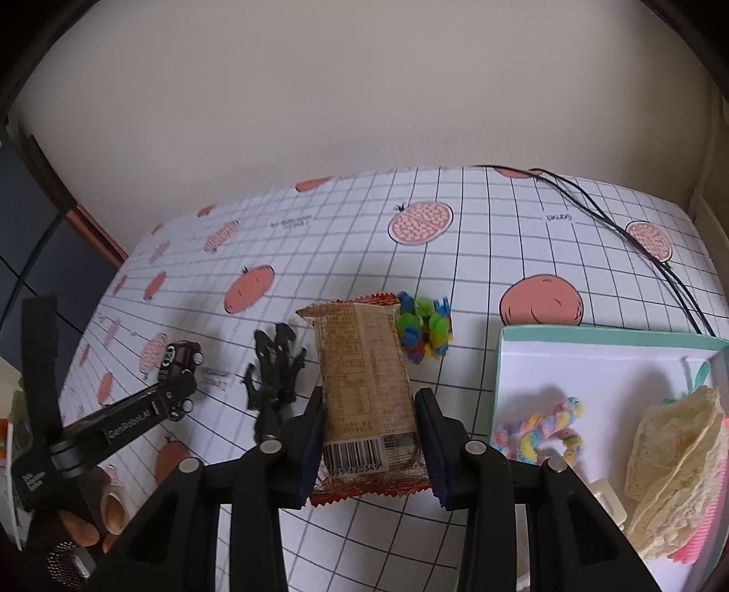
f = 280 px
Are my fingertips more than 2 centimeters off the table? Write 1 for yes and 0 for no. 1
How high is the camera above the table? The camera is at 17.8 centimeters.
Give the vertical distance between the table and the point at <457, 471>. It's 9.6 centimeters up.
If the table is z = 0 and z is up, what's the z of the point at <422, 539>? Its height is 0.0 centimeters.
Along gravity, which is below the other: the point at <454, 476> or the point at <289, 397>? The point at <289, 397> is lower.
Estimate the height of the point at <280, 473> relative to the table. Its height is 11.0 centimeters.
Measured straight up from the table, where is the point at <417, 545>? Its height is 0.0 centimeters.
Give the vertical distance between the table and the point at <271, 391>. It's 2.4 centimeters up.
